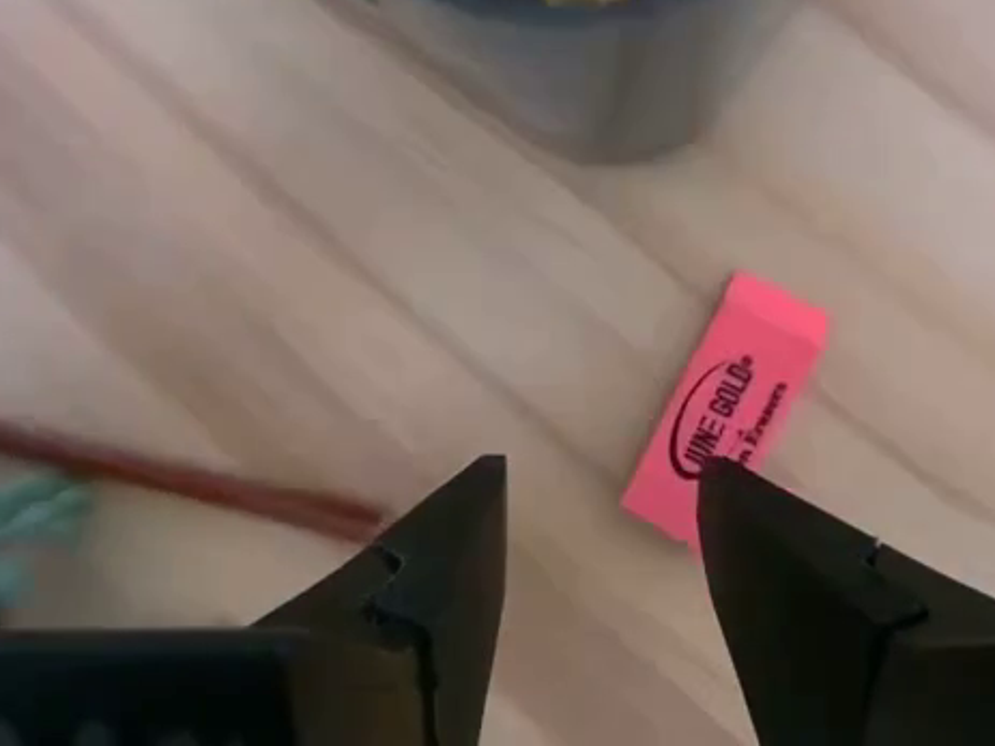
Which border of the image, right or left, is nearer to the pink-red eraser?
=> right
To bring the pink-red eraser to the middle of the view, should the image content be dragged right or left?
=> left
